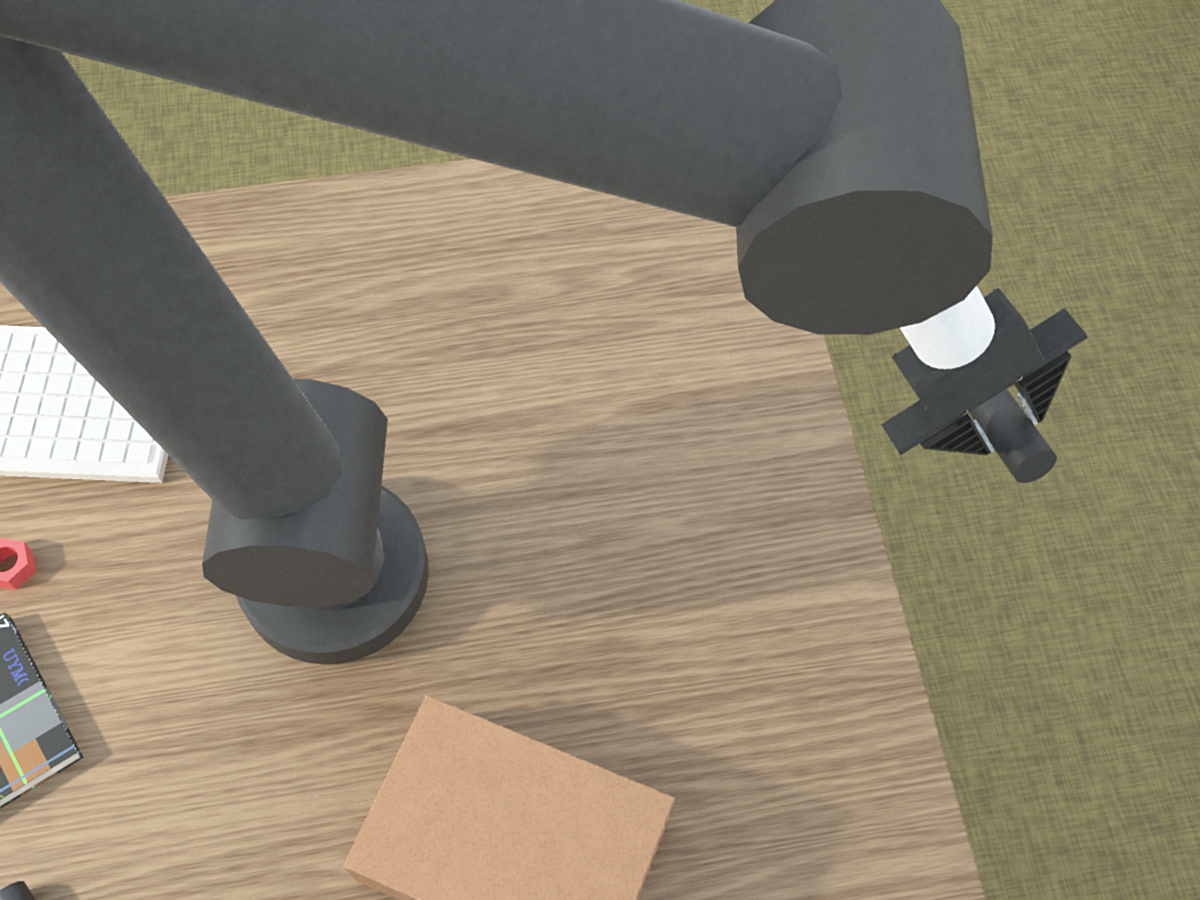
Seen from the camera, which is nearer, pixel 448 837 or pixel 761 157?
pixel 761 157

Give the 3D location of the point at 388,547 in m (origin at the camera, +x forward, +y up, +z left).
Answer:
(0.947, -0.071, 0.155)

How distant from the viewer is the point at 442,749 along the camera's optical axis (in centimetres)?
85.5

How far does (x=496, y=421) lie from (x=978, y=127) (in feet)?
4.67

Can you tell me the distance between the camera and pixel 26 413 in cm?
101.5

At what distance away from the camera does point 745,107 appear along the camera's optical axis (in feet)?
1.67

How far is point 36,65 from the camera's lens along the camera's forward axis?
0.49 meters

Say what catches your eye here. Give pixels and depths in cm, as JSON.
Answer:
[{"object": "box", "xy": [503, 819], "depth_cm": 83.5}]

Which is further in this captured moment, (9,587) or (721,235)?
(721,235)

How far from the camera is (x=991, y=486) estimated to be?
1854 mm

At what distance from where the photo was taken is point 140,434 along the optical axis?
39.65 inches

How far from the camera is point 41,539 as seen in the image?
0.98 m

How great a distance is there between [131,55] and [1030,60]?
2.06 meters

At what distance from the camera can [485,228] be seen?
1.12 meters

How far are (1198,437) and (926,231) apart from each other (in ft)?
5.11

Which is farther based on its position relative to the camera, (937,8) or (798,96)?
(937,8)

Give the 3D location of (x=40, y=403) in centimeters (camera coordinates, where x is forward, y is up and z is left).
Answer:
(102.2, 3.7, 44.1)

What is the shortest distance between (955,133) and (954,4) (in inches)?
76.17
